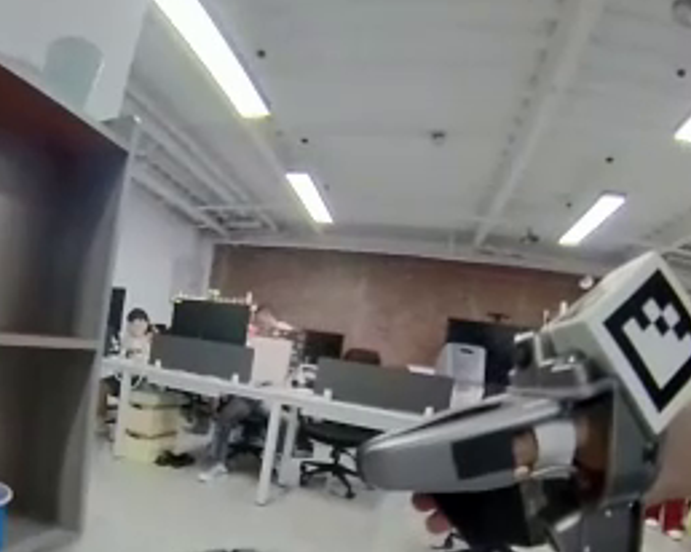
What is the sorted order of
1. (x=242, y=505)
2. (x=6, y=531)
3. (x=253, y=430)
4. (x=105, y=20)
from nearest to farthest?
(x=6, y=531) → (x=105, y=20) → (x=242, y=505) → (x=253, y=430)

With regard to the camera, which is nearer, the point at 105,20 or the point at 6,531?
the point at 6,531

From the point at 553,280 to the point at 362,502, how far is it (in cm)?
342.9

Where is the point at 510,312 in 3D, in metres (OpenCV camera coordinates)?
(1.897, 0.367, 4.778)

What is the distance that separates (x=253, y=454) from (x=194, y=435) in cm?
65.3

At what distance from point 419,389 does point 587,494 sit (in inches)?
87.07

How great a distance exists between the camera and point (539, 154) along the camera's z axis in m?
3.452

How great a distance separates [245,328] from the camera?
8.598 ft

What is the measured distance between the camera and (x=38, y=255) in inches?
18.74

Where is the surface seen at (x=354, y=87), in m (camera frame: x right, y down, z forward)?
(0.107, -1.320, 2.882)

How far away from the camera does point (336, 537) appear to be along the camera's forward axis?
202.9 centimetres

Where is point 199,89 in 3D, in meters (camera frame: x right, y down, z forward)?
(-1.013, -1.446, 2.885)

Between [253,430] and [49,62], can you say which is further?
[253,430]

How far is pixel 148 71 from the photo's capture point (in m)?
2.616

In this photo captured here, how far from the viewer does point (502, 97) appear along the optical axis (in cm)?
283.0

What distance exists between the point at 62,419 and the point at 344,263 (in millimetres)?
4615

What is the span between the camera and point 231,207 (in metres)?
4.536

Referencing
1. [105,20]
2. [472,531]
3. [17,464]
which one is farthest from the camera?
[105,20]

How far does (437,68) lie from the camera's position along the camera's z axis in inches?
103.62

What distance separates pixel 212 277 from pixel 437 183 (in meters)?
2.893

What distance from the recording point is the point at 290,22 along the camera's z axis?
229.1 centimetres

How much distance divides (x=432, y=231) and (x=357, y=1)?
121.76 inches

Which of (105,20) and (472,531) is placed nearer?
(472,531)
